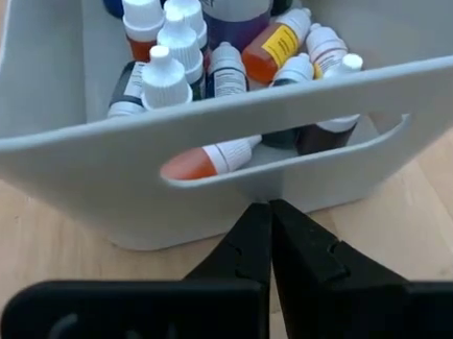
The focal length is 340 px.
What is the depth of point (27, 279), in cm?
12.1
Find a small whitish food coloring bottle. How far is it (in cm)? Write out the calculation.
Position in the image: (326, 46)
Edges: (309, 53), (343, 43)
Span in pixels = sqrt((343 - 309)^2 + (53 - 43)^2) = 35 px
True span ≈ 1.6 cm
Depth = focal length * true span / span in pixels = 340 * 1.6 / 35 = 15.5 cm
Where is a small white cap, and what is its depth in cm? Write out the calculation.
Position in the image: (177, 37)
Edges: (165, 21), (202, 74)
Span in pixels = sqrt((202 - 165)^2 + (74 - 21)^2) = 65 px
True span ≈ 2.4 cm
Depth = focal length * true span / span in pixels = 340 * 2.4 / 65 = 12.6 cm
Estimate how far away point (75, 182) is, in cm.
7.1
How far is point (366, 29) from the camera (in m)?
0.148
